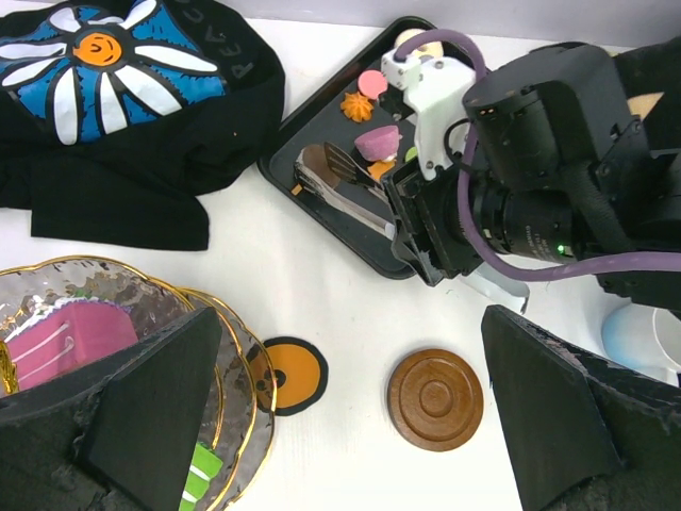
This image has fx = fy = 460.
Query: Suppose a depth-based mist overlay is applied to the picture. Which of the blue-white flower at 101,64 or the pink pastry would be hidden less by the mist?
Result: the pink pastry
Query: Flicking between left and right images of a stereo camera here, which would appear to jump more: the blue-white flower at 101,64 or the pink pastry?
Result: the pink pastry
